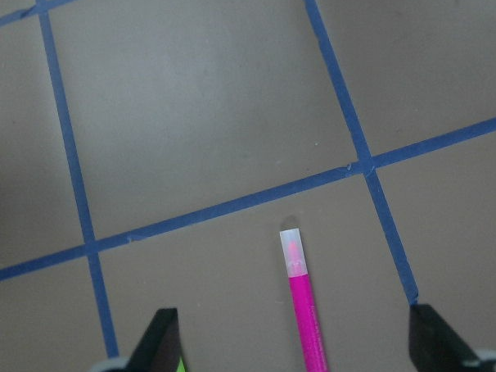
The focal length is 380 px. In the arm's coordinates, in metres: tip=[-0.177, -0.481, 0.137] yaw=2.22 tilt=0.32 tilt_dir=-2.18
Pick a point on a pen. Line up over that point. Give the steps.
Pen: at (315, 360)
Going straight down, the gripper lands at: (298, 288)
Error right in the picture ~ 0.010 m
Error up in the picture ~ -0.051 m
Picture right, in the arm's axes = (cos(yaw), sin(yaw)) = (cos(2.22), sin(2.22)) = (-0.605, 0.797)
Picture up, in the arm's axes = (-sin(yaw), cos(yaw)) = (-0.797, -0.605)
Move = error right * picture right + error up * picture up = 0.010 * (-0.605, 0.797) + (-0.051) * (-0.797, -0.605) = (0.035, 0.039) m
New position = tip + move = (-0.177, -0.481) + (0.035, 0.039) = (-0.142, -0.442) m
Distance to move = sqrt(0.035**2 + 0.039**2) = 0.052 m
Lined up already (within 0.02 m)? 0.052 >= 0.02, so no
